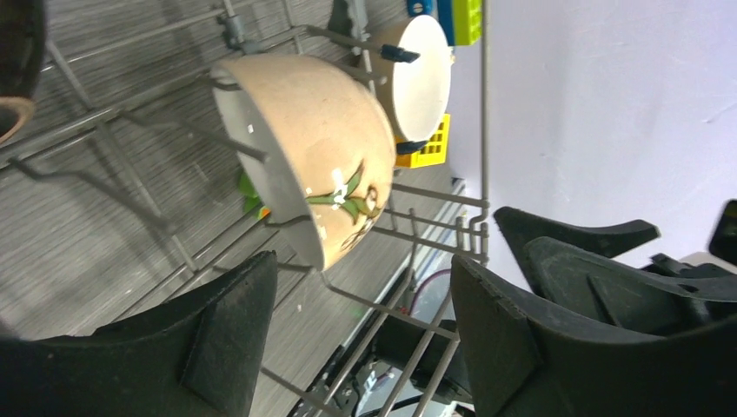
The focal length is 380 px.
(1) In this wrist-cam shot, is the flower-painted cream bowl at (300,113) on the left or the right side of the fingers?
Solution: Left.
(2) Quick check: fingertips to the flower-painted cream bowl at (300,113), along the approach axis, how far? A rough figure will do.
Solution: Approximately 4cm.
